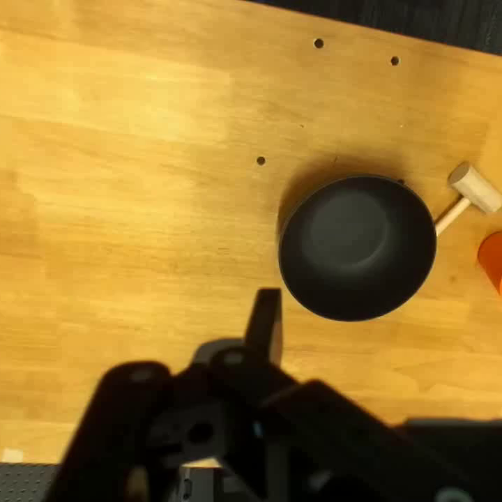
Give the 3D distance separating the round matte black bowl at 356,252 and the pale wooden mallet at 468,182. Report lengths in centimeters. 15.0cm
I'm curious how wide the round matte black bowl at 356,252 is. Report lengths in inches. 6.8in
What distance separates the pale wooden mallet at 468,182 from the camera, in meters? 0.566m
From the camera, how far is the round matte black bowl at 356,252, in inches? 24.0in
